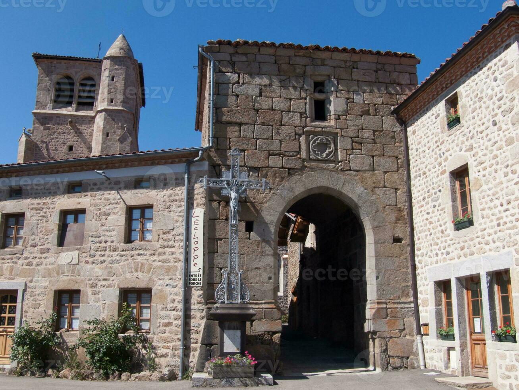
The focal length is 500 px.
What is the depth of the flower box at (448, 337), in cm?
934.4
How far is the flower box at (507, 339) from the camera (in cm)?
764.1
